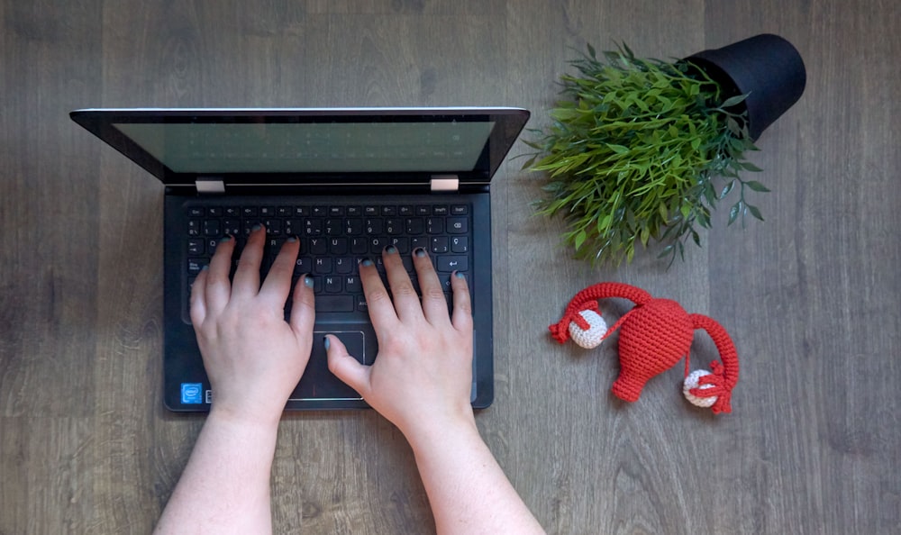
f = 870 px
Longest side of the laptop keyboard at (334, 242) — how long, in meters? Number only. 0.242
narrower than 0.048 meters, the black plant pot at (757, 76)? No
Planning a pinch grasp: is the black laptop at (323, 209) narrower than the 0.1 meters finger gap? No
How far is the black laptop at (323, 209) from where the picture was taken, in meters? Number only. 0.743
